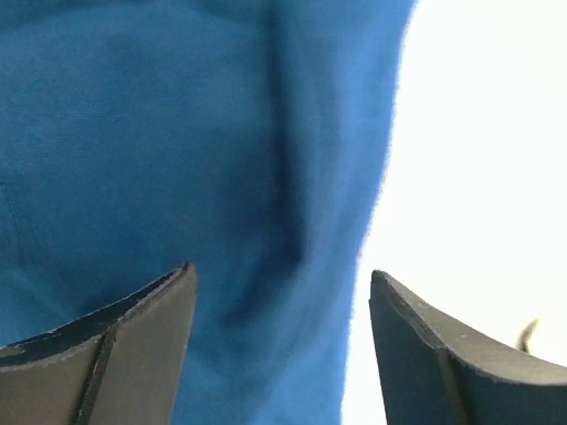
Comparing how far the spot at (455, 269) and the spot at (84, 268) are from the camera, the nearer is the spot at (84, 268).
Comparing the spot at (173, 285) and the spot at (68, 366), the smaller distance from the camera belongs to the spot at (68, 366).
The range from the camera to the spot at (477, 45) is 24.6 centimetres.
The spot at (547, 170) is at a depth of 35.1 centimetres.
